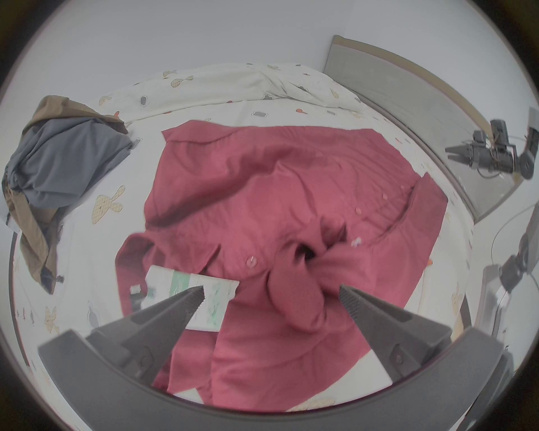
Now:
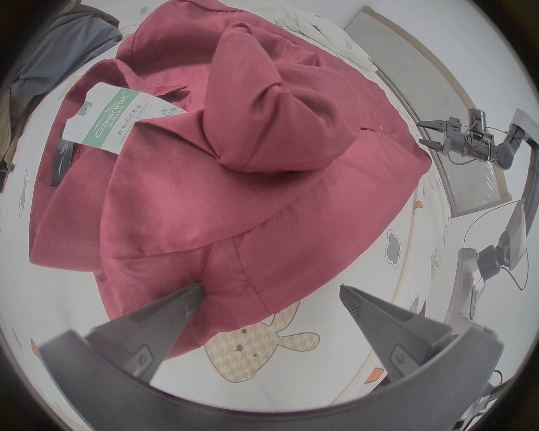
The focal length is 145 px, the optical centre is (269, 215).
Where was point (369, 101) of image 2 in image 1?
[368, 167]
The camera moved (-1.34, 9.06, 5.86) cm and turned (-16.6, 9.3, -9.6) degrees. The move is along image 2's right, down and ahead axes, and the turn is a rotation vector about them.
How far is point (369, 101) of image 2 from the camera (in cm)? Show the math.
In image 1: (368, 167)
Lens distortion: too large to triangulate
Depth by eye: about 22.5 cm
